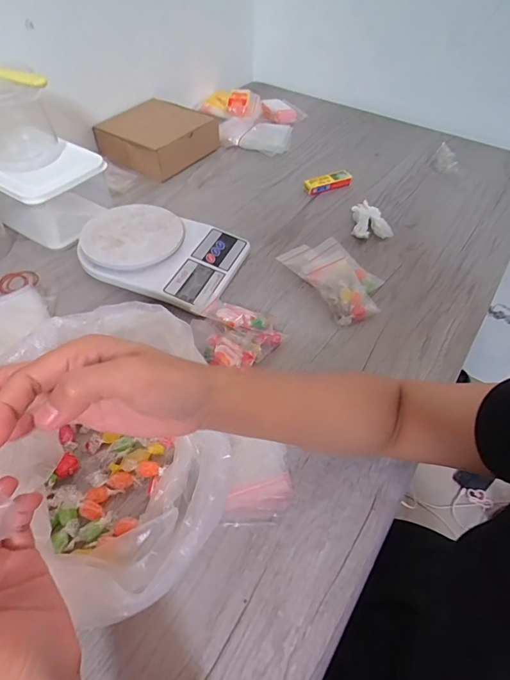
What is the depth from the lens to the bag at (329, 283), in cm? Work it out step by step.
Edges: (302, 245), (371, 316)
Physical span across the line of sight ≈ 12.8 cm
Span in the image = √((371 − 302)² + (316 − 245)²) = 99 px
Focal length ≈ 400 px
Distance = focal length × physical span / span in the image = 400 × 12.8 / 99 = 51.7 cm
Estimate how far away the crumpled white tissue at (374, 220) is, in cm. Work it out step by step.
Edges: (351, 232), (393, 232)
Physical span across the line of sight ≈ 6.2 cm
Span in the image = 393 − 351 = 42 px
Distance = focal length × physical span / span in the image = 400 × 6.2 / 42 = 59.0 cm
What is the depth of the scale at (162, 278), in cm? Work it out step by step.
Edges: (83, 228), (231, 281)
Physical span across the line of sight ≈ 21.0 cm
Span in the image = √((231 − 83)² + (281 − 228)²) = 157 px
Distance = focal length × physical span / span in the image = 400 × 21.0 / 157 = 53.5 cm
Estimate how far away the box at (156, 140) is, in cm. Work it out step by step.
Edges: (94, 138), (219, 138)
Physical span across the line of sight ≈ 21.7 cm
Span in the image = 219 − 94 = 125 px
Distance = focal length × physical span / span in the image = 400 × 21.7 / 125 = 69.4 cm
